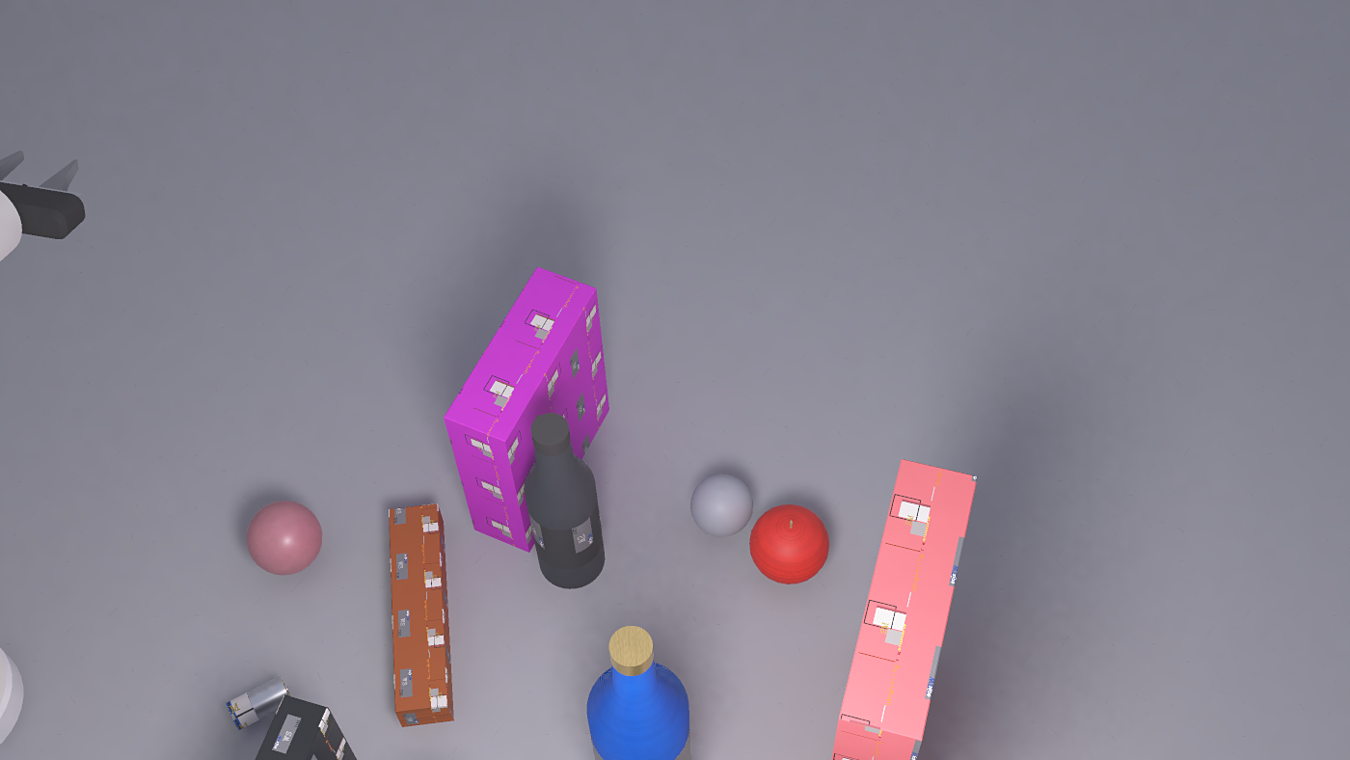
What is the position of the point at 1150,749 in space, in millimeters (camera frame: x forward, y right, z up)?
(1376, 401, -312)

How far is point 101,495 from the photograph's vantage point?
1530 mm

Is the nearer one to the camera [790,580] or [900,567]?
[900,567]

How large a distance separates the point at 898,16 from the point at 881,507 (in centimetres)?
62.5

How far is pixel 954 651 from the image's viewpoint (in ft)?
4.683

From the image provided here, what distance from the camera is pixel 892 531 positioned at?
3.764ft

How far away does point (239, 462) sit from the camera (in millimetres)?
1545

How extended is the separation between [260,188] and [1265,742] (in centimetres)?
111.9

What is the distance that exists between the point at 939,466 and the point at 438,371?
0.492 meters

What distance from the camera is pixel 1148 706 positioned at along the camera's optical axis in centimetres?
139.6

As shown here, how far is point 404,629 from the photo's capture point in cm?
140.9

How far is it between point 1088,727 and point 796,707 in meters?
0.248

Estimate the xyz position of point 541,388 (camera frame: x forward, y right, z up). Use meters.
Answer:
(1.355, -0.111, -0.007)

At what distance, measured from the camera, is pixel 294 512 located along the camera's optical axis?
1445 millimetres

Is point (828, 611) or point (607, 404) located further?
point (607, 404)

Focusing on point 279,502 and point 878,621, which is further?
point 279,502

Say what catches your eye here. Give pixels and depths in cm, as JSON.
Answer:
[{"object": "bottle", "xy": [637, 704], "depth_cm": 116.0}, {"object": "box", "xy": [522, 388], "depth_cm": 134.4}]

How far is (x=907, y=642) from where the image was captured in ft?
3.617
